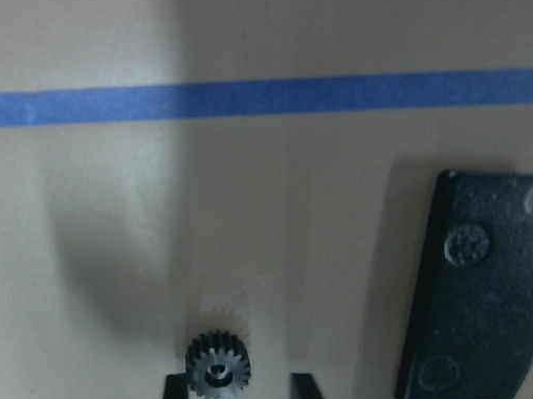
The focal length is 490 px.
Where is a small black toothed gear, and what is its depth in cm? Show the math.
Position in the image: (217, 358)
Opposite edges: (186, 369), (248, 361)
Apparent size = √((248 − 186)² + (369 − 361)²) = 63 px
Actual size ≈ 2.0 cm
Depth = focal length × actual size ÷ apparent size = 490 × 2.0 ÷ 63 = 15.6 cm
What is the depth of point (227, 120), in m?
0.145
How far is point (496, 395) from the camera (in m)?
0.163
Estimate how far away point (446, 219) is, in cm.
14.4
